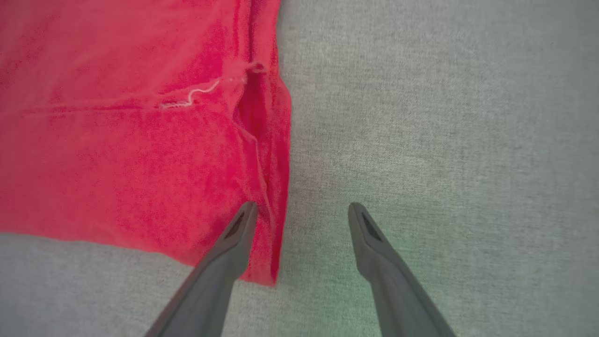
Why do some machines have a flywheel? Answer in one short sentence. A flywheel stores rotational energy to help keep the machine's speed steady.
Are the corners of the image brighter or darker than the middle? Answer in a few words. Darker than the middle.
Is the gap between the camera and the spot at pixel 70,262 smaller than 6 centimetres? Nope.
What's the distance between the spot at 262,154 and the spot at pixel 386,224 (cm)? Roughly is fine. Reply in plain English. Estimated: 8 centimetres.
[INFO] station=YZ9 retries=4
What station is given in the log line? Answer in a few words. Station YZ9.
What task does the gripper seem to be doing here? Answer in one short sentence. It seems to be handling or folding a piece of cloth.
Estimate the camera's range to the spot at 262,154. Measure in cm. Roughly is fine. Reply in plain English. It's 13 centimetres away.
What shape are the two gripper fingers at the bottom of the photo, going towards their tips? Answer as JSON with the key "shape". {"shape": "tapered"}
